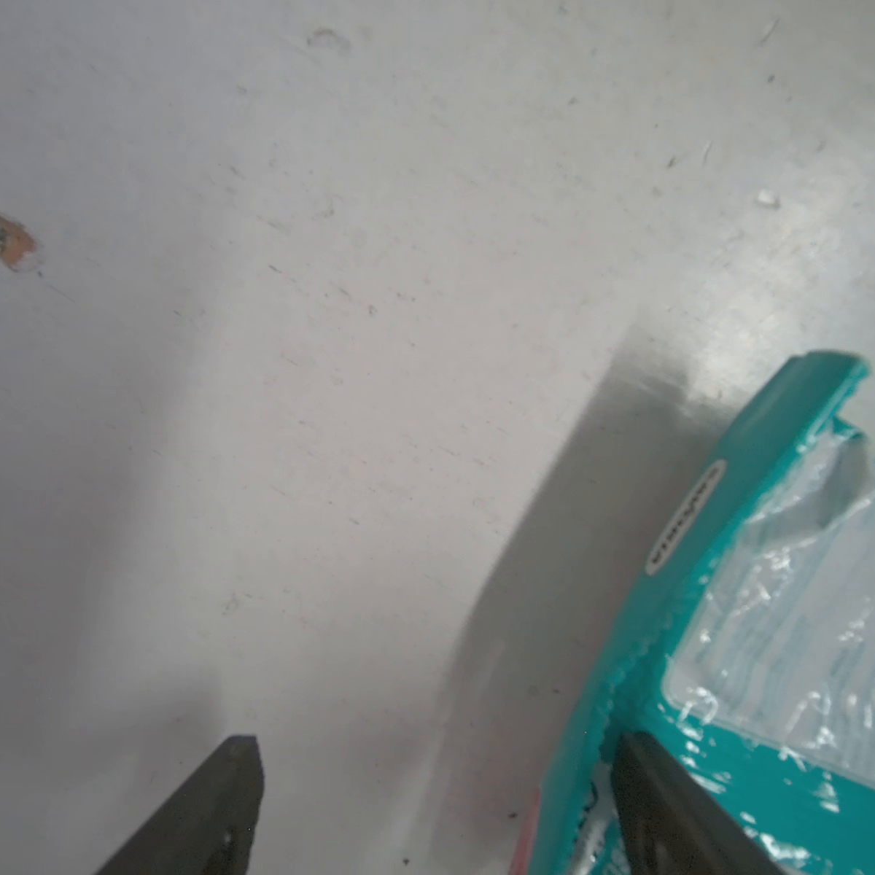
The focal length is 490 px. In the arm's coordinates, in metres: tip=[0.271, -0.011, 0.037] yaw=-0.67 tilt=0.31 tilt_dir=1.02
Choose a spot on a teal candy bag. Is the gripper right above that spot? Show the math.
Teal candy bag: pixel (855, 643)
Spot straight below the gripper: (418, 692)
Error right in the image: about 0.081 m
Error up in the image: about 0.021 m
Image right, in the arm's axes = (cos(yaw), sin(yaw)) = (cos(-0.67), sin(-0.67)) = (0.784, -0.621)
Image up, in the arm's axes = (-sin(yaw), cos(yaw)) = (0.621, 0.784)
Move = error right * image right + error up * image up = 0.081 * (0.784, -0.621) + 0.021 * (0.621, 0.784) = (0.077, -0.034) m
New position = tip + move = (0.271, -0.011) + (0.077, -0.034) = (0.348, -0.045) m
Distance to move = sqrt(0.077^2 + (-0.034)^2) = 0.084 m
Lined up (within 0.02 m)? 0.084 >= 0.02, so no
